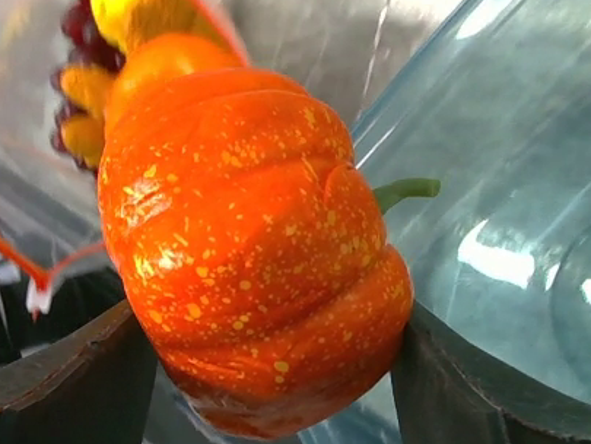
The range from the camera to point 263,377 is 10.4cm.
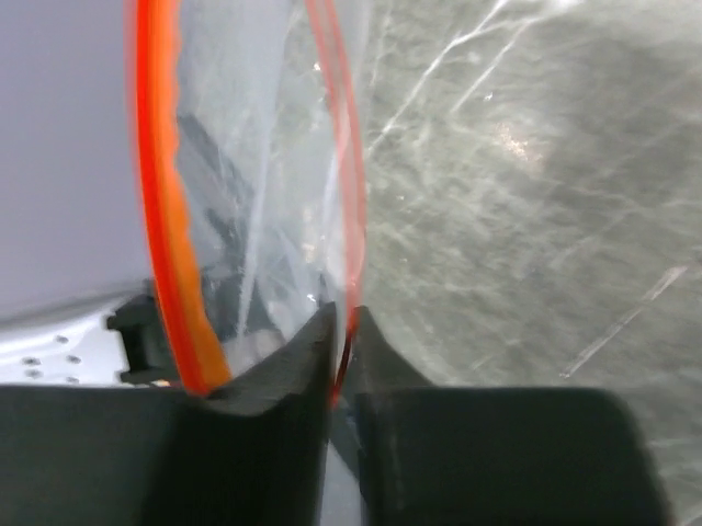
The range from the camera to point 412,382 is 8.2cm.
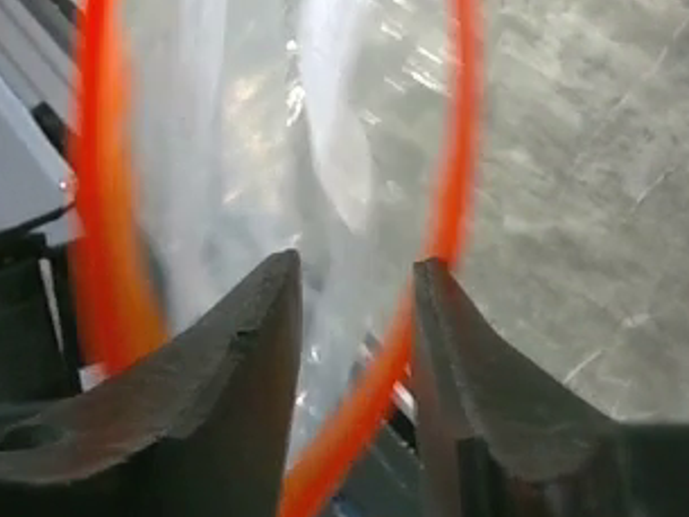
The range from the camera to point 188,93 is 42.9cm.
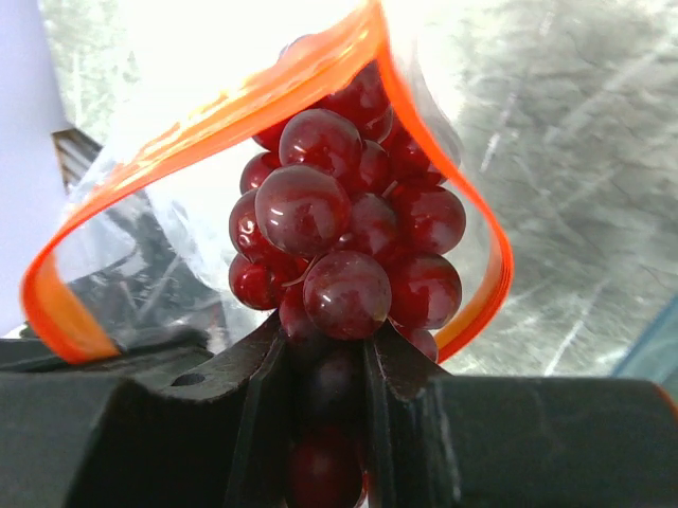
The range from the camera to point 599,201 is 18.7cm.
